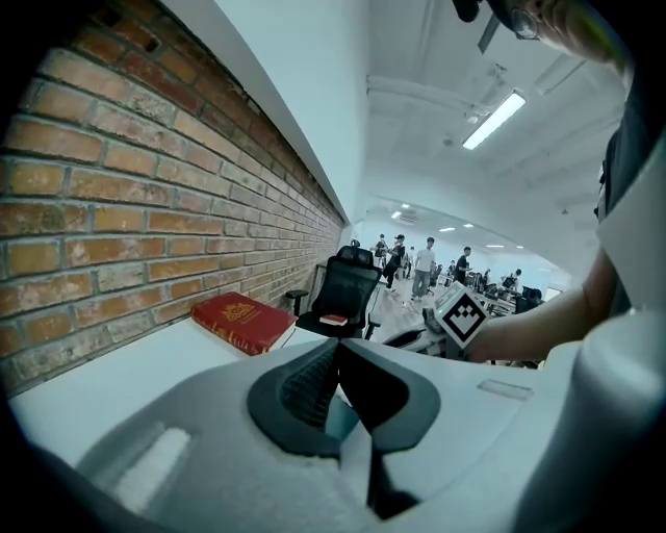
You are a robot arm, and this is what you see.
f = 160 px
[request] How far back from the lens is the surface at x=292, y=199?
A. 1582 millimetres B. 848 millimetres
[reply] B
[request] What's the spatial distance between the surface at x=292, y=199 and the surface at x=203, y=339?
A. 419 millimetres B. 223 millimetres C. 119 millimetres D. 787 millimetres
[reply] D
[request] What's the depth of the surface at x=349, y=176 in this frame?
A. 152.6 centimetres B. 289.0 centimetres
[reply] A
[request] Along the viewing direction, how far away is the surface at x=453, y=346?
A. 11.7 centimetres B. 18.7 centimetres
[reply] B
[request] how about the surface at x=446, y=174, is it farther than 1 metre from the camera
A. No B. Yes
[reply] B
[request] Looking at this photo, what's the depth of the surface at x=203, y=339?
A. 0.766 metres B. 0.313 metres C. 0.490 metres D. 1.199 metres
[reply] B
